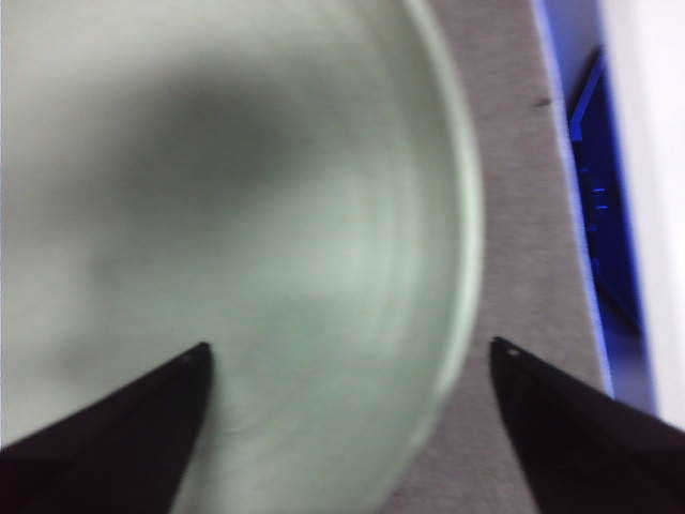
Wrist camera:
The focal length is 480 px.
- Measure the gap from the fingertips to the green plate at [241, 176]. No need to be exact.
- Close to 0.06 meters.
